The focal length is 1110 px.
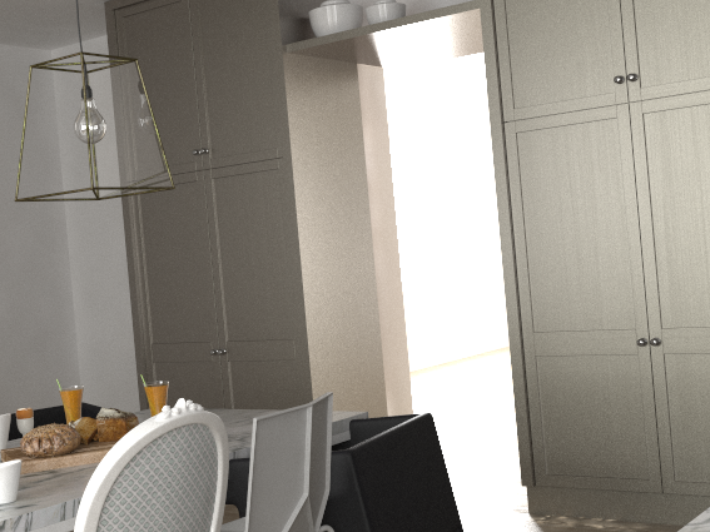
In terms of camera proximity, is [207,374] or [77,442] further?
[207,374]

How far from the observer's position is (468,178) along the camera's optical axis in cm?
1051

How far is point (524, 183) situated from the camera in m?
4.21

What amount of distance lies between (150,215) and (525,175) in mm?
1944

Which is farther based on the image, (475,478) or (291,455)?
(475,478)

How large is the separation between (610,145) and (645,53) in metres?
0.34

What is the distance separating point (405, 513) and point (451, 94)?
791cm

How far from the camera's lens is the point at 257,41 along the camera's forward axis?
4.86 meters

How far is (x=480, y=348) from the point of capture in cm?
1047

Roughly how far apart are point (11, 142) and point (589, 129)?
3407 millimetres

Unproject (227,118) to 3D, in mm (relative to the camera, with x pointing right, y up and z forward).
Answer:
(-577, 668, 4984)

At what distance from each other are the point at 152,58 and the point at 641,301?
2575 mm

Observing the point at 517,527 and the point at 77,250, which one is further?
the point at 77,250

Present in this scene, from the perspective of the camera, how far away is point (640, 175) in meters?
3.96

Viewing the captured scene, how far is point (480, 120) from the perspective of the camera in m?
10.8

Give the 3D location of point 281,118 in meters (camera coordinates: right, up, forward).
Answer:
(-0.32, 0.64, 4.78)

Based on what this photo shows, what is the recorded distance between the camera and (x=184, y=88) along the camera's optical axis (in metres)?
5.12

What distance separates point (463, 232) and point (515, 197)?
20.2 ft

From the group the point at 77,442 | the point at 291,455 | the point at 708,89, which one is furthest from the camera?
the point at 708,89

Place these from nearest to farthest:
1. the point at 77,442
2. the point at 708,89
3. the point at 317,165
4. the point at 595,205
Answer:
the point at 77,442
the point at 708,89
the point at 595,205
the point at 317,165

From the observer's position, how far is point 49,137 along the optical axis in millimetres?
6290

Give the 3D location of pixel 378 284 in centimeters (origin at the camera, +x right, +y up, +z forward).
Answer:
(11, -9, 537)

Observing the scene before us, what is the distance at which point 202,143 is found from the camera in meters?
5.07
